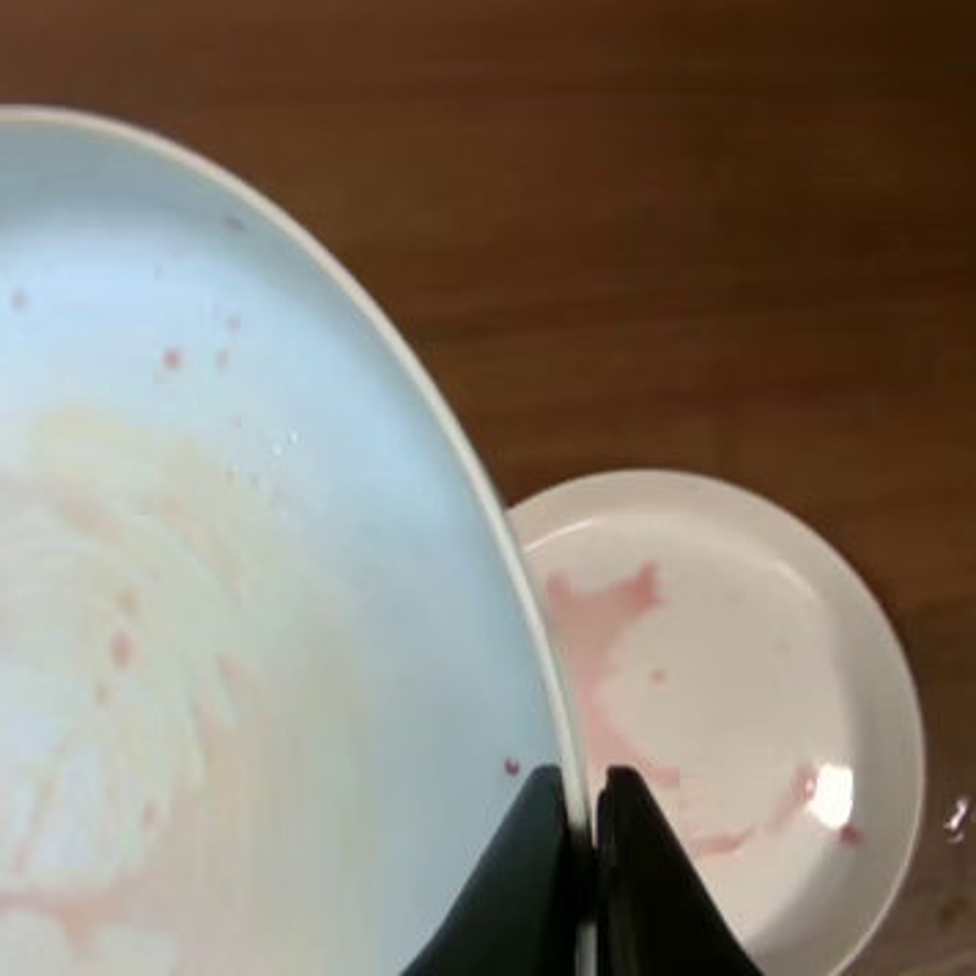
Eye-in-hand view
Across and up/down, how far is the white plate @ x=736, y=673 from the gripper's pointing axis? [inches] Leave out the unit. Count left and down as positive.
(-2.1, 5.0)
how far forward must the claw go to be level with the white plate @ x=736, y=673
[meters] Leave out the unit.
0.195
